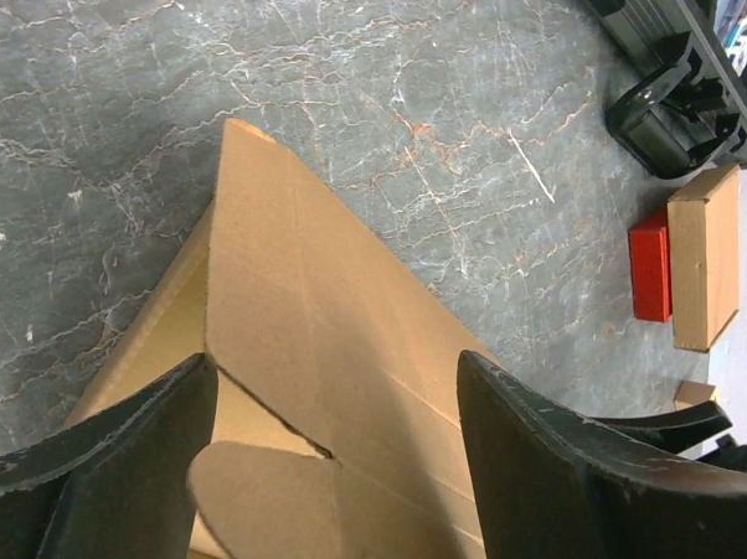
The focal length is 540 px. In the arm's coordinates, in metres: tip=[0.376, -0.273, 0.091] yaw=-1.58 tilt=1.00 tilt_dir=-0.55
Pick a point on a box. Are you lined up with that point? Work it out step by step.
Box: at (704, 203)
Where the gripper would land if it went straight down: (209, 334)
Offset right in the picture ~ 0.366 m
Offset up in the picture ~ 0.068 m
Picture right, in the arm's axes = (cos(yaw), sin(yaw)) = (cos(-1.58), sin(-1.58)) = (-0.009, -1.000)
Picture up, in the arm's axes = (-sin(yaw), cos(yaw)) = (1.000, -0.009)
Move = offset right * picture right + offset up * picture up = 0.366 * (-0.009, -1.000) + 0.068 * (1.000, -0.009) = (0.065, -0.367) m
Goal = tip + move = (0.376, -0.273) + (0.065, -0.367) = (0.441, -0.640) m
Distance to move = sqrt(0.065**2 + (-0.367)**2) = 0.373 m
Lined up (within 0.02 m)? 0.373 >= 0.02, so no
